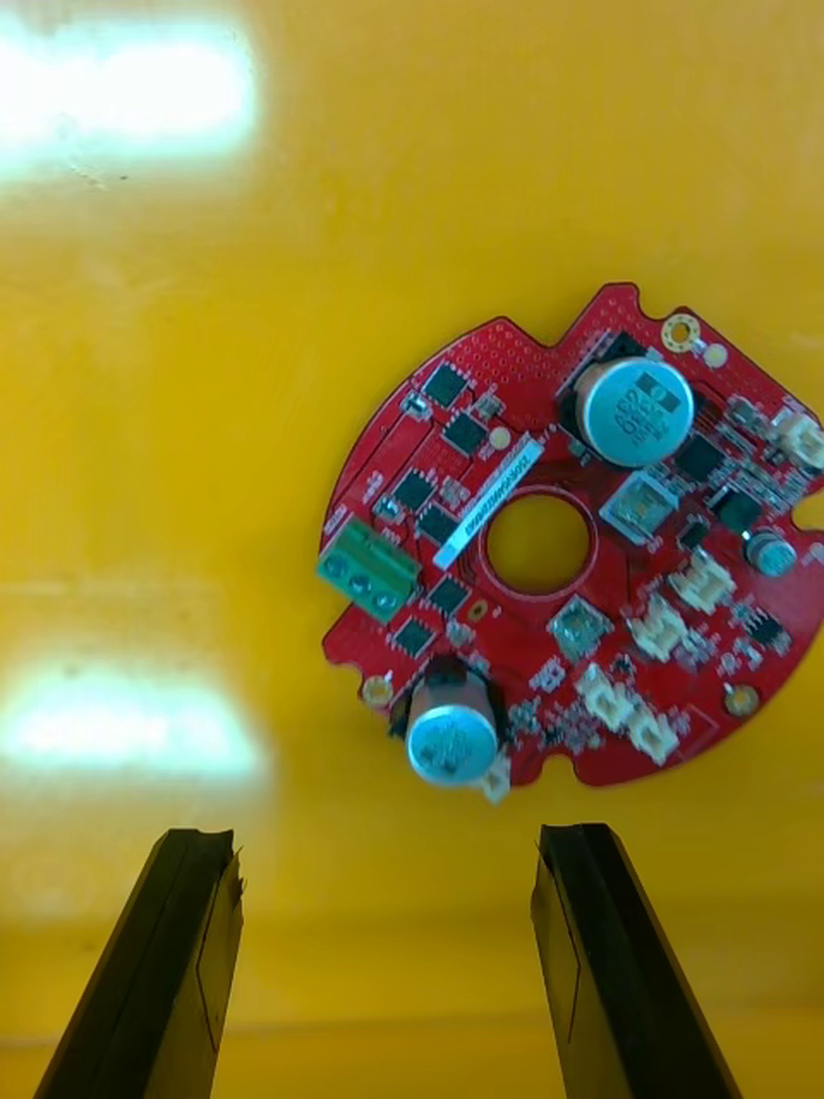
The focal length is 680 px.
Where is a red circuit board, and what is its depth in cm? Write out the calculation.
Pixel: (514, 643)
Endpoints: (395, 390), (766, 702)
Size in pixels = √((766 − 395)² + (702 − 390)²) = 485 px
True size ≈ 9.3 cm
Distance from the camera = focal length × true size ÷ size in pixels = 680 × 9.3 ÷ 485 = 13.0 cm
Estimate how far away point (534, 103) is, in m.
0.102
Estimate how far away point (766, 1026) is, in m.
0.183
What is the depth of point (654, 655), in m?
0.125
